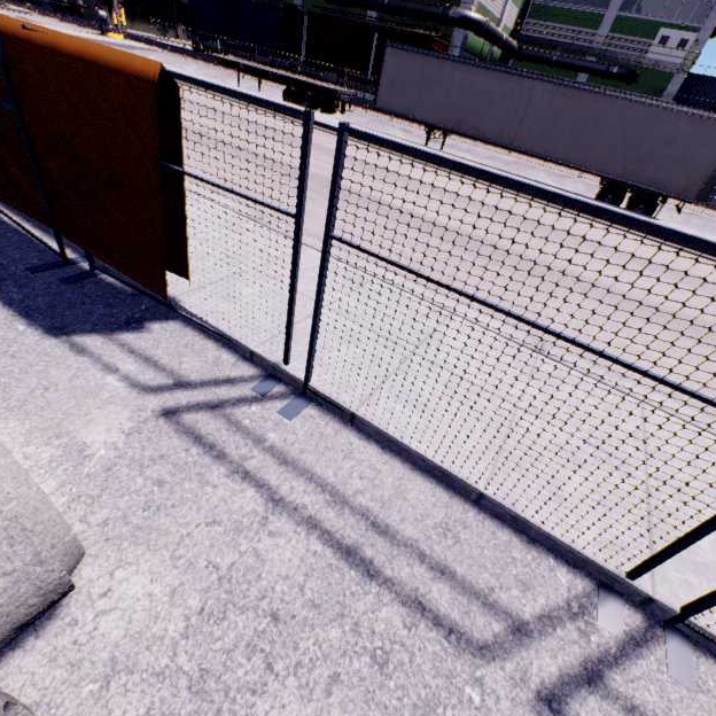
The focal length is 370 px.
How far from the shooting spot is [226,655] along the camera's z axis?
1978 mm

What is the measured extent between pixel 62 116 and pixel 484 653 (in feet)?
17.5

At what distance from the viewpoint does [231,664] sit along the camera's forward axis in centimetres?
195

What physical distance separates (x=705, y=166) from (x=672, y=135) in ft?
5.48

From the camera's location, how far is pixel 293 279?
3050 mm

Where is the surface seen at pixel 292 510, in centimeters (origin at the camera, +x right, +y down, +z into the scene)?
(-48, 110, 266)

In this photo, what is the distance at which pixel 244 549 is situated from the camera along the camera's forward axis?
2.40 m

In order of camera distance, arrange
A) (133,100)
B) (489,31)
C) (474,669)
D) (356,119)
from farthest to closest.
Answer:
(489,31)
(356,119)
(133,100)
(474,669)

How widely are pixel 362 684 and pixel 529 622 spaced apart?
116cm

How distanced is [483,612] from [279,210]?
3127mm

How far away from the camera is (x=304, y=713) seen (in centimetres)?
186

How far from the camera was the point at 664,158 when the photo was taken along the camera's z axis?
46.7ft

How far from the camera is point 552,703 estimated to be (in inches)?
81.9

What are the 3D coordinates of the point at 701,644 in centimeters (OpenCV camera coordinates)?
(232, 193, 248)

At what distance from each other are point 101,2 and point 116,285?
64500 mm

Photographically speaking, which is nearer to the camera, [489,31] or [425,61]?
[425,61]

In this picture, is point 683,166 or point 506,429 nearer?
point 506,429

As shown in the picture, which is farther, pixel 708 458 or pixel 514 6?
pixel 514 6

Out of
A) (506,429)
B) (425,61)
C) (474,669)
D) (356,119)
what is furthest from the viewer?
(356,119)

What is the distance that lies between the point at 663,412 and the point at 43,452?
237 inches

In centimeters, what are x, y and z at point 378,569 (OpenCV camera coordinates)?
(13, 141, 246)

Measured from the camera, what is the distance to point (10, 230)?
4.87m

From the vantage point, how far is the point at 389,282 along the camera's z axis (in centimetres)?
544
